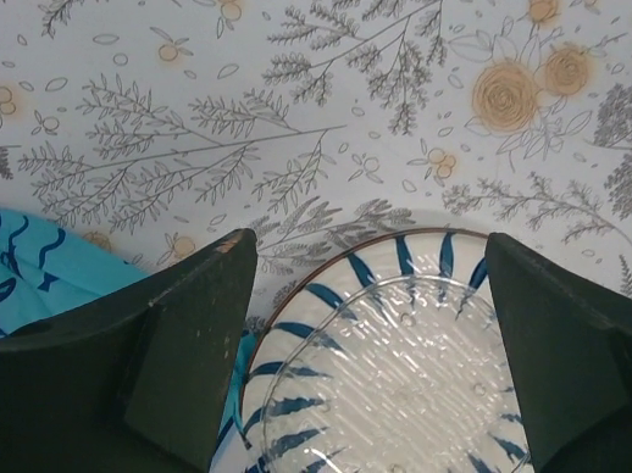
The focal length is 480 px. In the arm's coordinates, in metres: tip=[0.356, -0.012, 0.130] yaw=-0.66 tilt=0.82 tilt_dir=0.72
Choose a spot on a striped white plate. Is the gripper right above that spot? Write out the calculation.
Striped white plate: pixel (395, 374)
Spot straight below the gripper: (330, 203)
Error right in the picture ≈ 0.037 m
Error up in the picture ≈ -0.098 m
Picture right, in the arm's axes = (cos(yaw), sin(yaw)) = (cos(-0.66), sin(-0.66)) = (0.790, -0.613)
Picture up, in the arm's axes = (-sin(yaw), cos(yaw)) = (0.613, 0.790)
Move = error right × picture right + error up × picture up = 0.037 × (0.790, -0.613) + (-0.098) × (0.613, 0.790) = (-0.031, -0.100) m
New position = tip + move = (0.356, -0.012) + (-0.031, -0.100) = (0.325, -0.112) m
Distance to move = √((-0.031)² + (-0.100)²) = 0.105 m
Lined up (within 0.02 m)? 0.105 ≥ 0.02, so no
